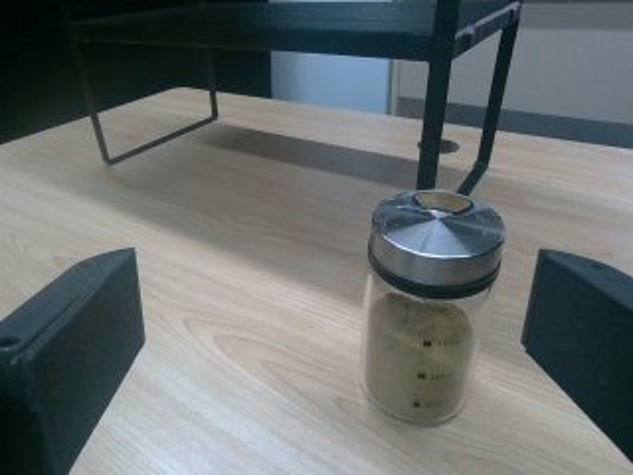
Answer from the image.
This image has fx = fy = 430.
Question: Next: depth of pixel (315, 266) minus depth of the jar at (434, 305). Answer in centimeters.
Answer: About 19.6 centimetres.

